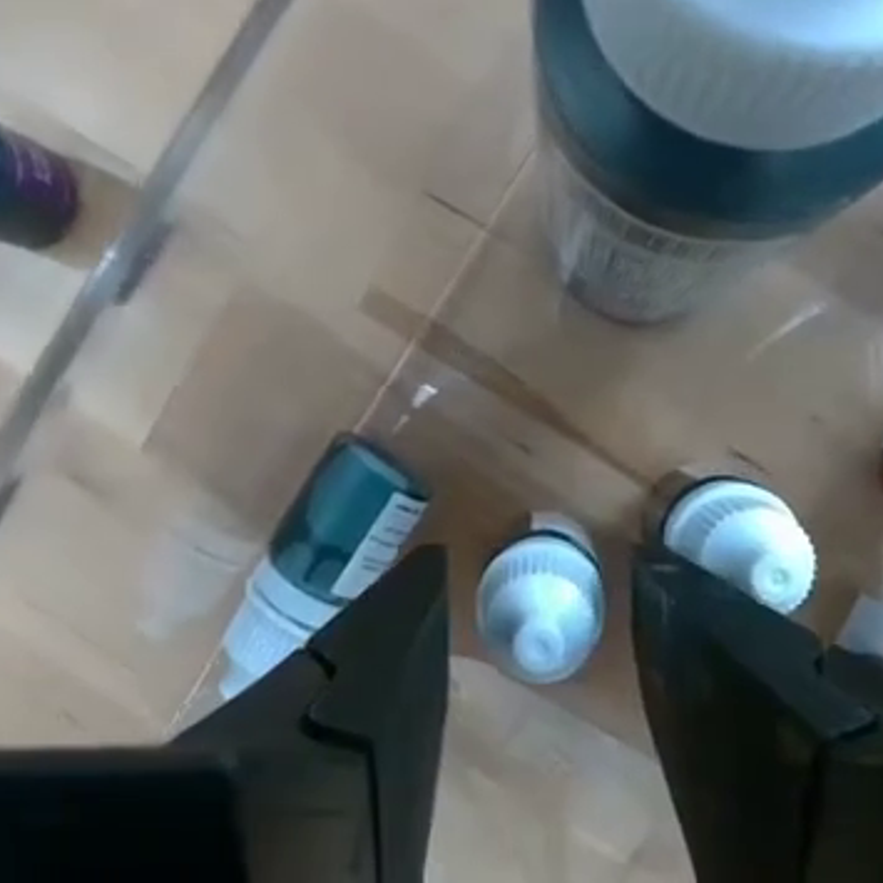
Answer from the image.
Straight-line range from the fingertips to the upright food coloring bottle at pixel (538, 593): 0.9 cm.
